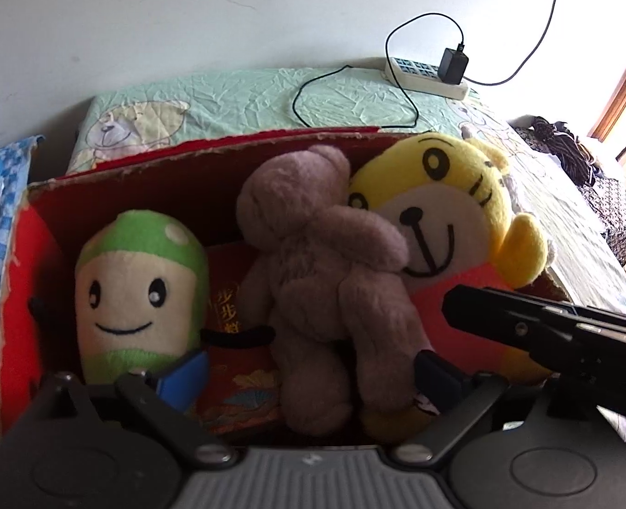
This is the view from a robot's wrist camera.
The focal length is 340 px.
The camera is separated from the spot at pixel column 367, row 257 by 16 cm.
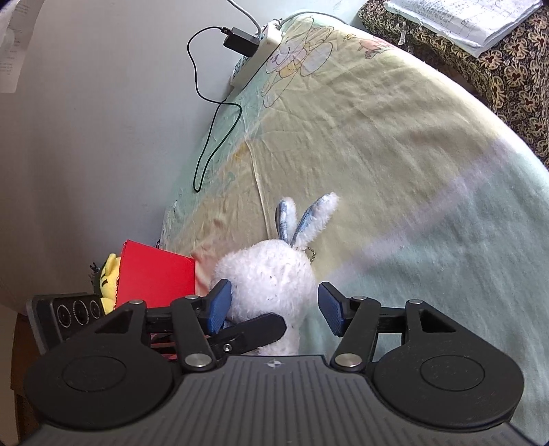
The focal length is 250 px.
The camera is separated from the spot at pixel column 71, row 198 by 74 cm.
